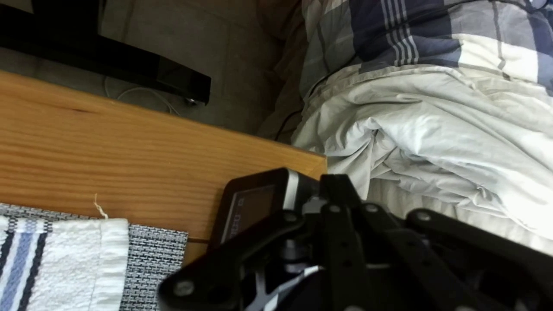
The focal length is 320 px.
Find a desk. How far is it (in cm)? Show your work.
Position in the image: (129, 173)
Endpoints: (136, 223), (165, 113)
Size in the image = sqrt((165 - 136)**2 + (223 - 113)**2) = 114 px
Physical size ~ 7.4 cm
Depth = focal length * physical size / size in the image = 320 * 7.4 / 114 = 20.8 cm
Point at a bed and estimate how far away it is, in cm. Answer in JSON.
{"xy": [411, 129], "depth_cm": 41.3}
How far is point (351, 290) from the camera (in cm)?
7.6
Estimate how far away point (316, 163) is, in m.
0.269
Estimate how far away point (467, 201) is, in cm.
41.3
